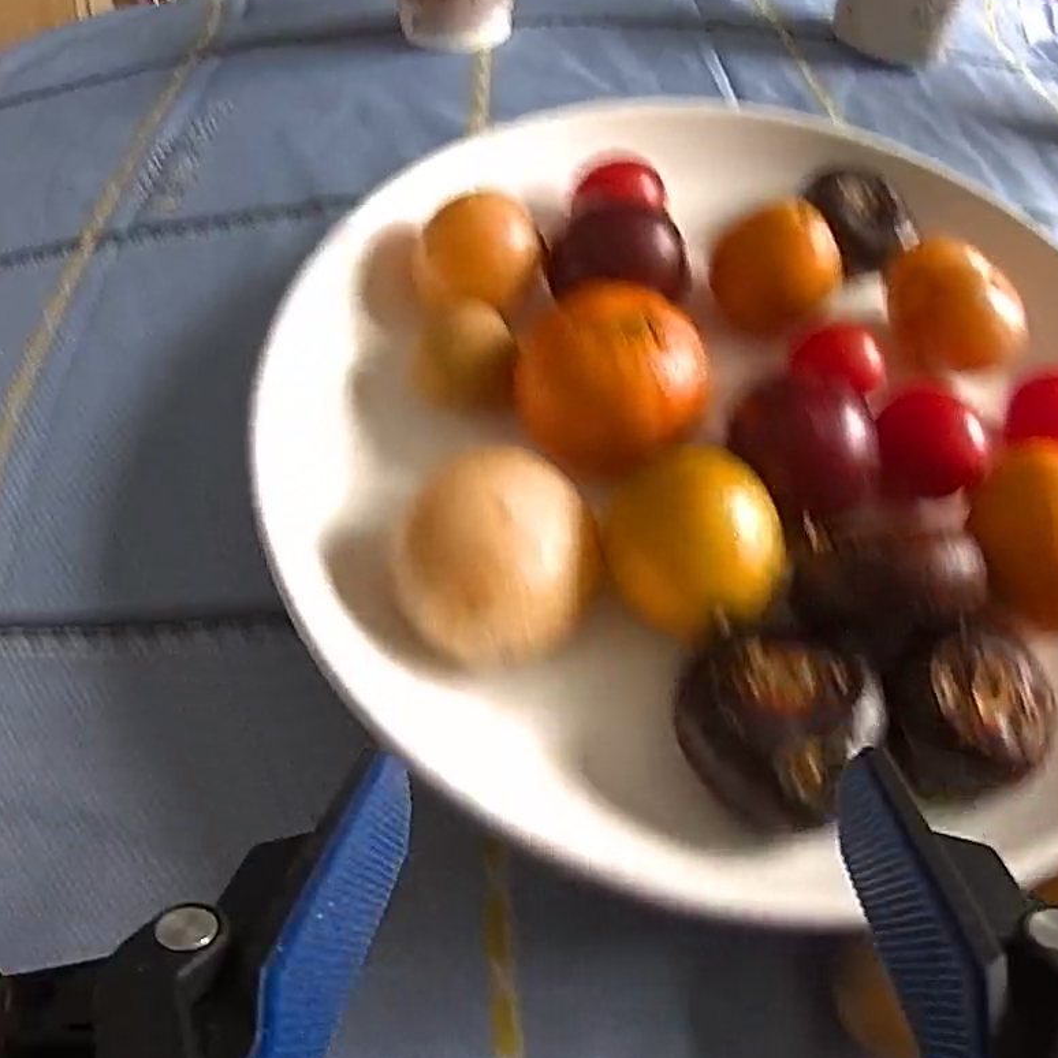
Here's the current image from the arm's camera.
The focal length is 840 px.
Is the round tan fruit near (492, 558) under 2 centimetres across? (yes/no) No
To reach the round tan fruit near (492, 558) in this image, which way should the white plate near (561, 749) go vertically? Up
